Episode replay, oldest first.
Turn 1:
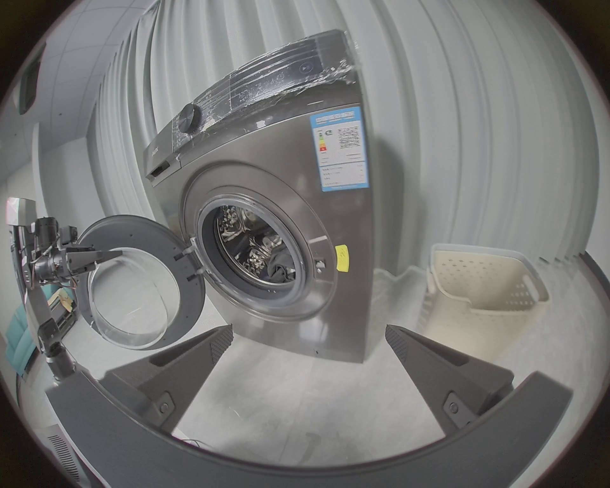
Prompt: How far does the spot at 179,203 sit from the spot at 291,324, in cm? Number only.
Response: 46.6

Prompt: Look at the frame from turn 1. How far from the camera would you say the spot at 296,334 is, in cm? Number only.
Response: 49.2

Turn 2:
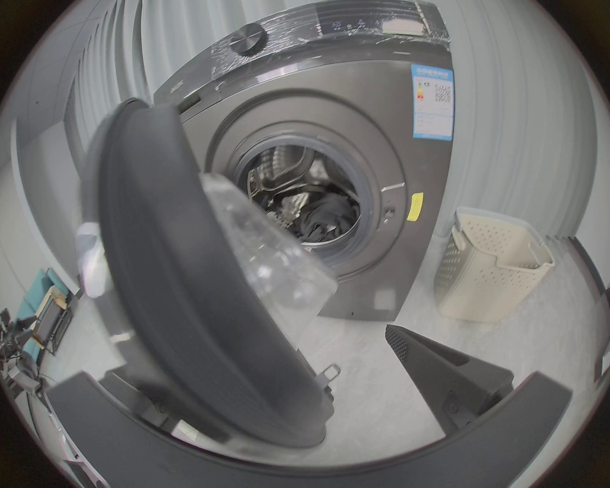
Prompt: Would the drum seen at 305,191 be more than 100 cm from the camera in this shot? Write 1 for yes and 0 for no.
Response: 0

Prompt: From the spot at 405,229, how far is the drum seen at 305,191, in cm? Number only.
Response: 41.6

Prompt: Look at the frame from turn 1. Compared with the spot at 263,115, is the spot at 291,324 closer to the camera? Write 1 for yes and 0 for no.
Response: 0

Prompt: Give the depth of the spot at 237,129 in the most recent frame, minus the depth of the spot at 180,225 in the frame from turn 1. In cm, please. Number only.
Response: -15.8

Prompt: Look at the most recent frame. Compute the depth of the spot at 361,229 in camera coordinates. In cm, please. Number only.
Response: 33.0

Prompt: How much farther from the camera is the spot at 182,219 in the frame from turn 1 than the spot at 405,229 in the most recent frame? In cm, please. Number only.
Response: 10.5

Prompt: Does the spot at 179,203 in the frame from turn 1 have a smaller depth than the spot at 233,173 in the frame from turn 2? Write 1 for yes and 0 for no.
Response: 0

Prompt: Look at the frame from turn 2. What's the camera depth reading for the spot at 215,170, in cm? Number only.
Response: 32.7

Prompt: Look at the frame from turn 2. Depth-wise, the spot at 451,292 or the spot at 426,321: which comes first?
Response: spot at 451,292

